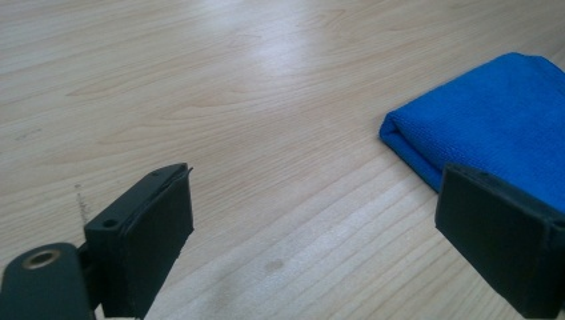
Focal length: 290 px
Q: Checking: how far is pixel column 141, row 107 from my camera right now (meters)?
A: 0.200
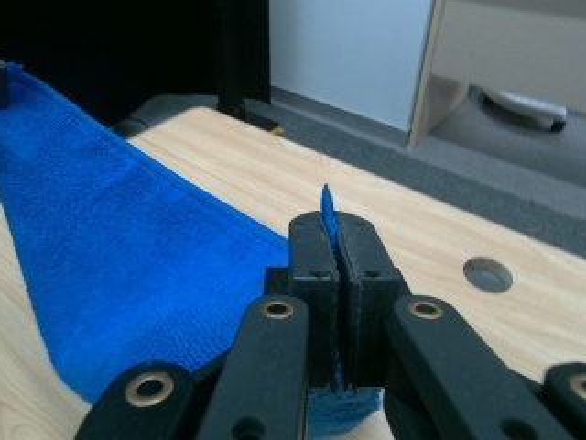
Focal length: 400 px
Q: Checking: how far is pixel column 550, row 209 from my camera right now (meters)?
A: 1.356
